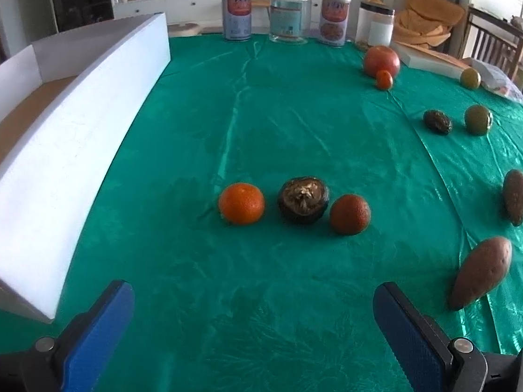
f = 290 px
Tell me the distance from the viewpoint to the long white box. 13.9 centimeters.
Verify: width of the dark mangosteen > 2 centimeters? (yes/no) Yes.
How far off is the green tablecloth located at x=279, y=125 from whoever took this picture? 32.6 centimeters.
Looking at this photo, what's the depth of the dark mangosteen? 21.4 centimeters.
